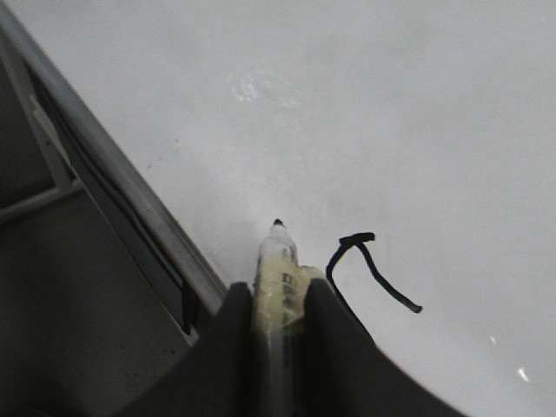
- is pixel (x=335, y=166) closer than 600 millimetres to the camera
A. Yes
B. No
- A
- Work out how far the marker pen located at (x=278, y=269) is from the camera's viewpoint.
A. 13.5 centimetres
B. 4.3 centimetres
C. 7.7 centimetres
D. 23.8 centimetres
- A
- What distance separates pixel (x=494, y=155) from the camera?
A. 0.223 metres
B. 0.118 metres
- A
